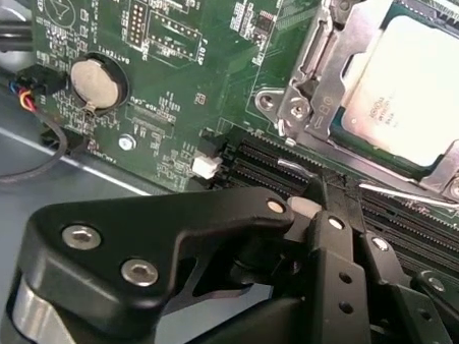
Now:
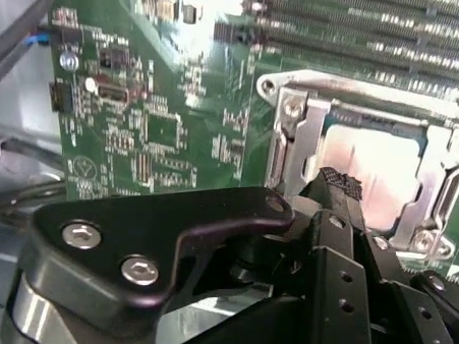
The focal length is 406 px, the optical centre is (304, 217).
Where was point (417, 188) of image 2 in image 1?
out of view
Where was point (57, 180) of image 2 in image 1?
[22, 21]
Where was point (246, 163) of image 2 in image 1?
[273, 46]
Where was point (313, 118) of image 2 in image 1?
[377, 2]
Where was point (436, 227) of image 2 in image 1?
out of view
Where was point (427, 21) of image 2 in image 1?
out of view
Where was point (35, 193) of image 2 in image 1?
out of view
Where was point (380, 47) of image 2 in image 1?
out of view
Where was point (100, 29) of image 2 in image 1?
out of view
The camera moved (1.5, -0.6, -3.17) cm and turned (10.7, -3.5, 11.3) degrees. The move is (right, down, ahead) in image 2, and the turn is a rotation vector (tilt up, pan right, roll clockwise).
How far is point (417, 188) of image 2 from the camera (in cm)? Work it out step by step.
In image 1: out of view, so can't triangulate
Depth by eye ~ 17.2 cm
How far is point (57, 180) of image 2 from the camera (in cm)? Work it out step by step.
In image 1: (22, 21)
Lens distortion: too large to triangulate
Depth by eye ~ 21.9 cm
